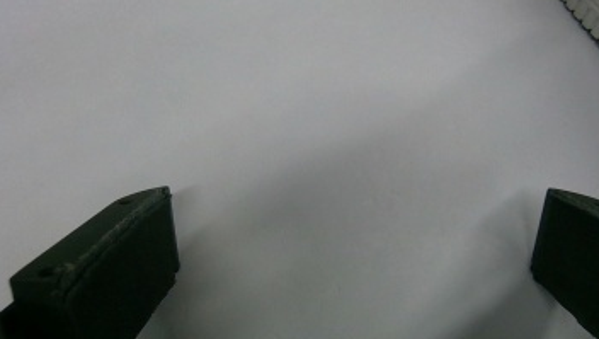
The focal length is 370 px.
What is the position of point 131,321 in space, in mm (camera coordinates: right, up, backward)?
(-32, -29, -72)

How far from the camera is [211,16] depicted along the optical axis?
148 millimetres

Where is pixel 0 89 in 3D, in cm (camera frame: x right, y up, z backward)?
(-9.6, 2.6, -12.5)

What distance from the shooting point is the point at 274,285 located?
9.1 centimetres

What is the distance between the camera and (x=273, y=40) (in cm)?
14.2

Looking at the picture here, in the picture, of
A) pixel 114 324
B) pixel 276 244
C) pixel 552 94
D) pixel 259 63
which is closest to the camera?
pixel 114 324

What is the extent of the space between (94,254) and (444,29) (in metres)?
0.14

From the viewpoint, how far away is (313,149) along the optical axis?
106 millimetres

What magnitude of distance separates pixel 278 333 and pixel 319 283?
1.5cm

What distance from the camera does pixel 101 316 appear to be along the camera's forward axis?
0.06m

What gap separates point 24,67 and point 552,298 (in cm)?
17.4

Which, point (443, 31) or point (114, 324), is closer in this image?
point (114, 324)

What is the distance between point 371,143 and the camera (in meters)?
0.11

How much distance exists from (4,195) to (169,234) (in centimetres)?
5.3

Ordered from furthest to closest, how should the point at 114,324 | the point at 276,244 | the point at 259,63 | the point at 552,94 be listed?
the point at 259,63
the point at 552,94
the point at 276,244
the point at 114,324

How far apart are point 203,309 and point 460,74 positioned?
10.5cm

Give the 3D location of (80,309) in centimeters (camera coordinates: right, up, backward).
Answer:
(-3.3, -2.1, -5.7)

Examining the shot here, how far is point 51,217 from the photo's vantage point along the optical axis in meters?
0.10

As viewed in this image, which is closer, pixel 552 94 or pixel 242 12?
pixel 552 94

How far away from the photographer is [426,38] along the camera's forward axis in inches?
5.47

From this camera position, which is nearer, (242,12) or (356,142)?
(356,142)

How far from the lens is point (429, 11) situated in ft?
0.47

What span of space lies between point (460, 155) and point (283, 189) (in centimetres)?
5.1
